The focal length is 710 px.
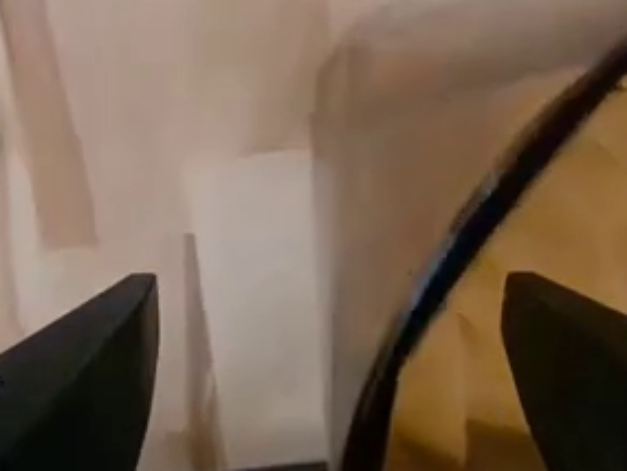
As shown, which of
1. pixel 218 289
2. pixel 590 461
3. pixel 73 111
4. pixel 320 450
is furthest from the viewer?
pixel 320 450

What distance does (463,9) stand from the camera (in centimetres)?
20.9

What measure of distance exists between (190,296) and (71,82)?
0.08 m

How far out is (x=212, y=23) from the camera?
202mm

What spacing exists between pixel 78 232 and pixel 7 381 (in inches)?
6.13

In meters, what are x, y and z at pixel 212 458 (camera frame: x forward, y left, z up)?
(0.252, 0.036, -0.077)

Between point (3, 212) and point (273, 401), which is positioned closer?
point (3, 212)

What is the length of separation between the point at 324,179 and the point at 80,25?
0.09 meters

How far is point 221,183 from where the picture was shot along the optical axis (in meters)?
0.22

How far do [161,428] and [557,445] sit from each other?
17.6 cm

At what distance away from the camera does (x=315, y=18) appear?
0.672ft

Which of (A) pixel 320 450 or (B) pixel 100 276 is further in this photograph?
(A) pixel 320 450

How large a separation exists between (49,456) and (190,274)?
0.531ft

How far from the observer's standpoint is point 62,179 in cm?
21.2

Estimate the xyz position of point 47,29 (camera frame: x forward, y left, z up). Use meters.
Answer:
(0.196, 0.076, 0.059)

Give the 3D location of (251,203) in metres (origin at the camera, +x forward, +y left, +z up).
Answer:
(0.222, 0.020, 0.010)

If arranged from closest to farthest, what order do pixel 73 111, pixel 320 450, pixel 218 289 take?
pixel 73 111 → pixel 218 289 → pixel 320 450

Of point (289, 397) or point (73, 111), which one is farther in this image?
point (289, 397)

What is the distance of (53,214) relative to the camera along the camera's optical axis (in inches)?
8.47

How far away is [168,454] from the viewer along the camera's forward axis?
0.25 meters

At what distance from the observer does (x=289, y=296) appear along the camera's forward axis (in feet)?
0.77

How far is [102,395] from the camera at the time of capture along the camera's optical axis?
79 millimetres
